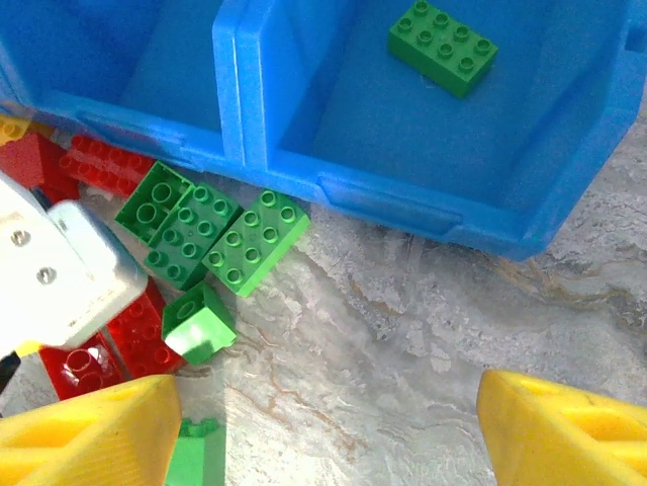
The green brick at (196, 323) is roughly 3.7 cm across.
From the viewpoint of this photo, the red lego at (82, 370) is 23.1 cm away.
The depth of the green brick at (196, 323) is 22.0 cm.
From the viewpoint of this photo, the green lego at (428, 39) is 24.8 cm away.
